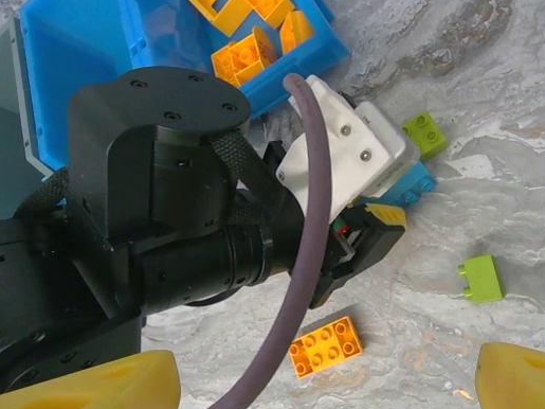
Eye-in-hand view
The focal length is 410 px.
Q: Suppose the arm on whichever side of the frame is closer handles the blue lego at <418, 182>. Is that the right-side arm?
A: Yes
Q: If the blue lego at <418, 182> is the target, is a leftward correction in the camera view the wrong move?
A: Yes
Q: Discarding the one that sits lower in the picture, which of the orange lego at <331, 345> or the blue lego at <418, 182> is kept?
A: The blue lego
